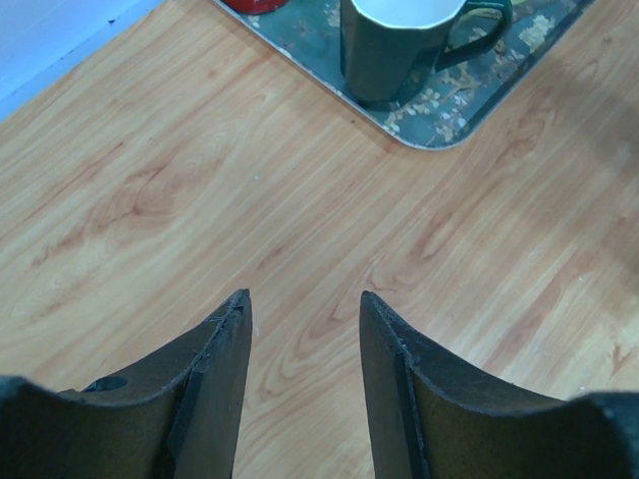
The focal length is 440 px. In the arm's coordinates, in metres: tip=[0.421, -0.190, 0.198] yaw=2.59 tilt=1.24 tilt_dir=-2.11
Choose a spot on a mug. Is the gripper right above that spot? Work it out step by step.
Mug: pixel (394, 31)
Going straight down, the gripper lands at: (316, 359)
Gap right in the picture: about 0.052 m
Gap up in the picture: about 0.187 m
Picture right, in the arm's axes = (cos(yaw), sin(yaw)) = (cos(2.59), sin(2.59)) = (-0.852, 0.524)
Picture up, in the arm's axes = (-sin(yaw), cos(yaw)) = (-0.524, -0.852)
Move = gap right * picture right + gap up * picture up = 0.052 * (-0.852, 0.524) + 0.187 * (-0.524, -0.852) = (-0.142, -0.132) m
New position = tip + move = (0.421, -0.190) + (-0.142, -0.132) = (0.279, -0.322) m
Length of the move = sqrt((-0.142)^2 + (-0.132)^2) = 0.194 m
Lined up (within 0.02 m)? 0.194 >= 0.02, so no
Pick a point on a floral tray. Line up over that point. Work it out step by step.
Floral tray: pixel (434, 122)
Going straight down, the gripper lands at: (316, 359)
Gap right in the picture: about 0.101 m
Gap up in the picture: about 0.196 m
Picture right, in the arm's axes = (cos(yaw), sin(yaw)) = (cos(2.59), sin(2.59)) = (-0.852, 0.524)
Picture up, in the arm's axes = (-sin(yaw), cos(yaw)) = (-0.524, -0.852)
Move = gap right * picture right + gap up * picture up = 0.101 * (-0.852, 0.524) + 0.196 * (-0.524, -0.852) = (-0.189, -0.114) m
New position = tip + move = (0.421, -0.190) + (-0.189, -0.114) = (0.232, -0.304) m
Length of the move = sqrt((-0.189)^2 + (-0.114)^2) = 0.221 m
Already lined up (within 0.02 m)? 0.221 >= 0.02, so no
